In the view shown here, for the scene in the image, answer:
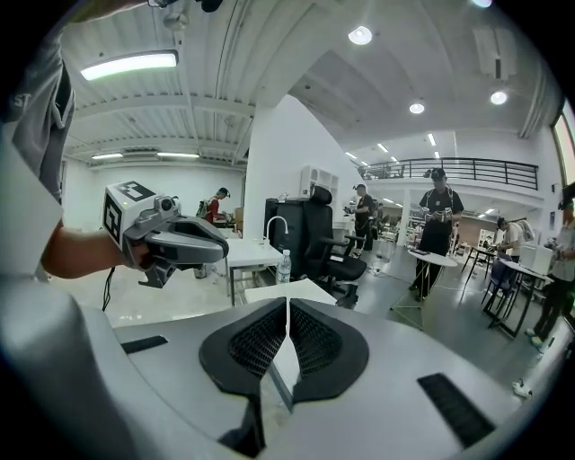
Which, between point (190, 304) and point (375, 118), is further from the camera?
point (375, 118)

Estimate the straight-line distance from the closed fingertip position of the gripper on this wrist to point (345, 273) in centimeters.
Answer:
112.4

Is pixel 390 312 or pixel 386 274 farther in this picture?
pixel 386 274

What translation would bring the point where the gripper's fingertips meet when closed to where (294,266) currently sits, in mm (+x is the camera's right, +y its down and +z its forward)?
(68, 386, 1512)

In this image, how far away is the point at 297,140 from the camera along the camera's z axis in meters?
2.622

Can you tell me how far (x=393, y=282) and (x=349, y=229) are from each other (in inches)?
70.87

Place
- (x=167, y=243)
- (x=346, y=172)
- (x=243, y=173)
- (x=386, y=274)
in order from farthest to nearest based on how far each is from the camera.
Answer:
(x=243, y=173)
(x=346, y=172)
(x=386, y=274)
(x=167, y=243)

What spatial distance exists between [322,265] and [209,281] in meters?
1.819

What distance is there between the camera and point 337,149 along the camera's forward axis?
3.230 meters

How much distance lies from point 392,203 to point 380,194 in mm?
660

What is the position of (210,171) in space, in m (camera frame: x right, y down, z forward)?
(-2.564, -1.940, 3.864)

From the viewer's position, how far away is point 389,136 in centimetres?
436.3

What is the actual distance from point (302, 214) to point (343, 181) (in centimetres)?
258.8

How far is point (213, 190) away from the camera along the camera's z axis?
4005mm

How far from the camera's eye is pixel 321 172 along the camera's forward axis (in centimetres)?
291.0

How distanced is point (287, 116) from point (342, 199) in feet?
7.998

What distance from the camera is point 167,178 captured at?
3255 mm

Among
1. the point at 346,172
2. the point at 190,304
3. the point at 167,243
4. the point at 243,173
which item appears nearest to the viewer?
the point at 167,243

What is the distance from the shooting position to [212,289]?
5.669 ft

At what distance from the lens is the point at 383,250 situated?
3.773 meters

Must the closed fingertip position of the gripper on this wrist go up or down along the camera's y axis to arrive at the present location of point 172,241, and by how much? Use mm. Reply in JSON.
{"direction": "up", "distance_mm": 39}

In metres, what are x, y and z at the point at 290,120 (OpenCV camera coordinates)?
(0.031, -2.353, 2.442)

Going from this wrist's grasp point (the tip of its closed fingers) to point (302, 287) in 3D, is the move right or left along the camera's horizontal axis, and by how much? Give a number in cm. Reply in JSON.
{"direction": "right", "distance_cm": 8.3}

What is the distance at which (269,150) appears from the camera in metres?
1.650

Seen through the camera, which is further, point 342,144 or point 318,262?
point 342,144

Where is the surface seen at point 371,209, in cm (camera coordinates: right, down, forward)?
(161.4, -40.6, 240.8)

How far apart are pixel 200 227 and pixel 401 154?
26.748ft
